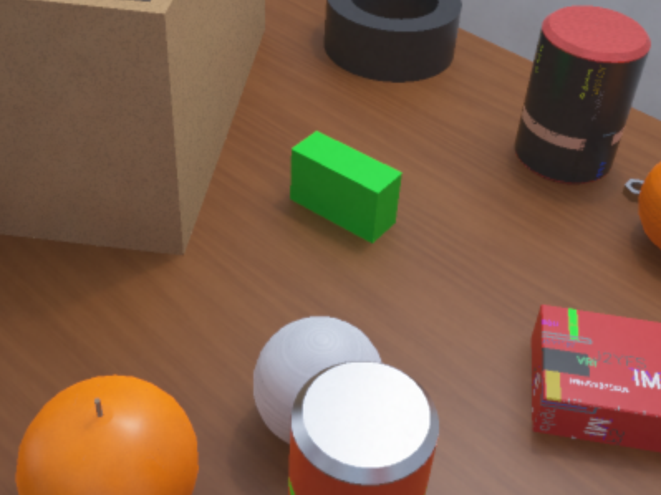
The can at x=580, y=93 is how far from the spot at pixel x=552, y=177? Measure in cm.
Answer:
7.3 centimeters.
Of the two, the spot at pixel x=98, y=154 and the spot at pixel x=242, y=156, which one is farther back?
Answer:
The spot at pixel x=242, y=156.
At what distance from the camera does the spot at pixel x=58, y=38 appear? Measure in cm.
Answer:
46.0 centimeters.
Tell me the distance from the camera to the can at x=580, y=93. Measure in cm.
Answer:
57.7 centimeters.
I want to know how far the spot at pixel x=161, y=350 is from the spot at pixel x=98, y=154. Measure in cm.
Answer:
11.9 centimeters.
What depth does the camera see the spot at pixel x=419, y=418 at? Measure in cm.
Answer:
31.1 centimeters.
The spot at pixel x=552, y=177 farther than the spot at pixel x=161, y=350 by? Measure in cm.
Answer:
12.7 centimeters.
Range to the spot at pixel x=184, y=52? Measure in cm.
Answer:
49.4 centimeters.
